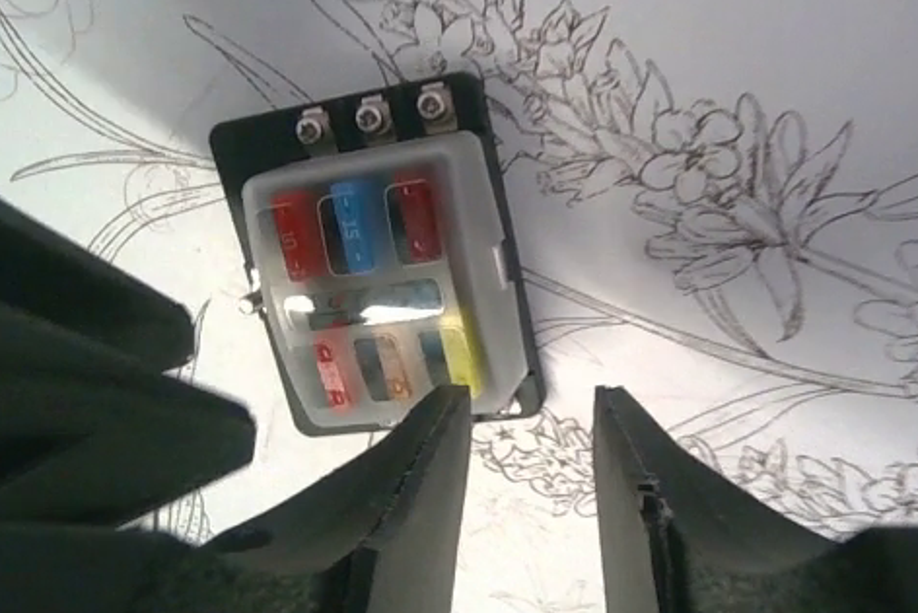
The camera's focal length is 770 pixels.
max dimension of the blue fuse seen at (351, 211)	0.8 inches.
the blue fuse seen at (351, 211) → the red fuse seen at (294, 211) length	0.5 inches.
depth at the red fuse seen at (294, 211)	6.3 inches.
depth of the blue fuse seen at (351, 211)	6.2 inches.
